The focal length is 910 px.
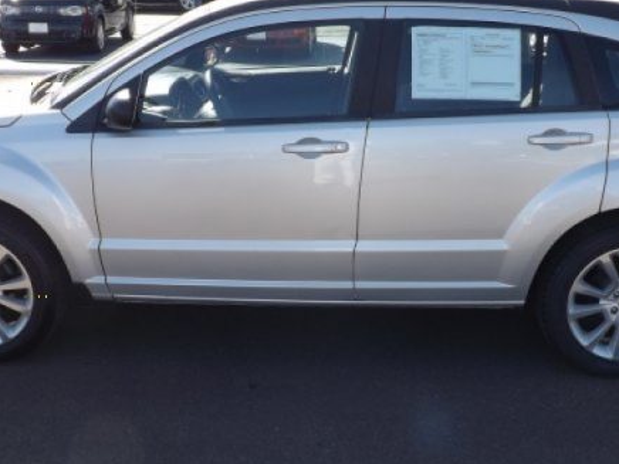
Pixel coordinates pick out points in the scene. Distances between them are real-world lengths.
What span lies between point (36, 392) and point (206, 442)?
0.93 m

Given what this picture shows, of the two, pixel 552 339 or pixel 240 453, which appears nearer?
pixel 240 453

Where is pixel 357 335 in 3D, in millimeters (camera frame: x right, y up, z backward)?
(254, -553, -4882)

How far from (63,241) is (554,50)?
2.45 m

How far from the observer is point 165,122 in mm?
4238

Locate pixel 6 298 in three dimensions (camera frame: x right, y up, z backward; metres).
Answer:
(-1.45, -0.32, -4.40)

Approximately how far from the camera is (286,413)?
403cm

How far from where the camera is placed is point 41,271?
431 centimetres

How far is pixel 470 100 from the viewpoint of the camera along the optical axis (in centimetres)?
421

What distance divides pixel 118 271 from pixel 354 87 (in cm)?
141

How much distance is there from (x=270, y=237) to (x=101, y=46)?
14.4m

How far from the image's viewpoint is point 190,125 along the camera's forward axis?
4226 millimetres

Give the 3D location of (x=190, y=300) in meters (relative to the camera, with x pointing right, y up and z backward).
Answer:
(-0.57, -0.33, -4.39)

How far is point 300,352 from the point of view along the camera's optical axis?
466 centimetres

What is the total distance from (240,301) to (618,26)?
7.21 ft

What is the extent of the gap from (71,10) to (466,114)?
13983 millimetres

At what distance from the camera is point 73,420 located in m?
3.94

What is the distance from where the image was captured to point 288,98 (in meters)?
4.25

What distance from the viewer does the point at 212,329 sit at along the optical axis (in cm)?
493

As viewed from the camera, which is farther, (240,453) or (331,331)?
(331,331)
